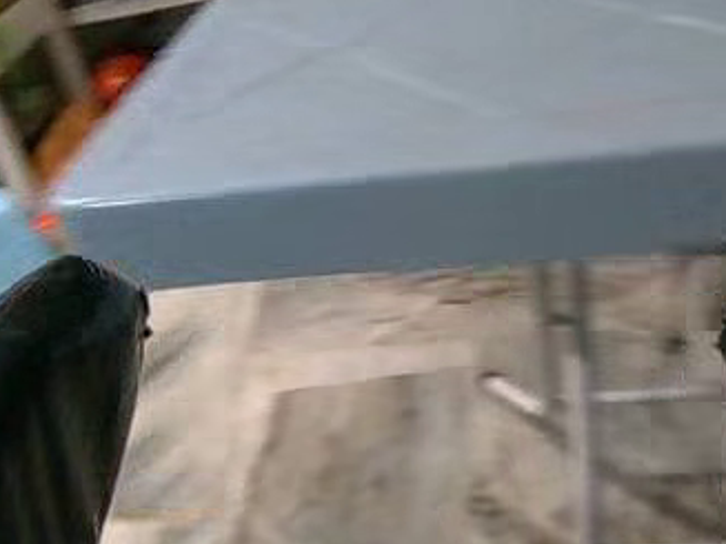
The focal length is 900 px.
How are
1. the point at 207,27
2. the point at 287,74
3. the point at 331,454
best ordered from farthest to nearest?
the point at 331,454 > the point at 207,27 > the point at 287,74

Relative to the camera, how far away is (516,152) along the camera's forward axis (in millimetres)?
309

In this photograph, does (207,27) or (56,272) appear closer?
(56,272)

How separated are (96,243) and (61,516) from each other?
0.273m

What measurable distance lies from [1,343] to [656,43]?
336mm

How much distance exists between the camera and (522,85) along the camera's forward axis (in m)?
0.352

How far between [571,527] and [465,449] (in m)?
0.180

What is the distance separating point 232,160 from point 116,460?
0.256 metres

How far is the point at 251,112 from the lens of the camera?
14.87 inches

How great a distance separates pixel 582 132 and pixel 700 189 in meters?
0.044

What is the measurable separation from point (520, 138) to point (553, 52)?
0.077m

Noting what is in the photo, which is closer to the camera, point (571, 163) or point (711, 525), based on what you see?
point (571, 163)

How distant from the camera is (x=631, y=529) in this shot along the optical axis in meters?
1.000

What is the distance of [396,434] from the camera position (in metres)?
1.195

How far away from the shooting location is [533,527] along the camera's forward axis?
102.7 centimetres

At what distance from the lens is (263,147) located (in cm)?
34.6

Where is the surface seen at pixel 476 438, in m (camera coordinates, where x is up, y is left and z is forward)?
(-0.215, -0.146, 1.157)

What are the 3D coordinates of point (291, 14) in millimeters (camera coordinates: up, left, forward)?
(137, 38, 483)

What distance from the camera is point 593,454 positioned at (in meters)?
0.797

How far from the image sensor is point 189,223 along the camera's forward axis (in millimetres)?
330

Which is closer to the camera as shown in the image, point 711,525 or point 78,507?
point 78,507

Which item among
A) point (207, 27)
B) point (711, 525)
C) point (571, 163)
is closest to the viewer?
point (571, 163)

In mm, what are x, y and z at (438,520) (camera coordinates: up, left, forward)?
(-296, -90, 1067)
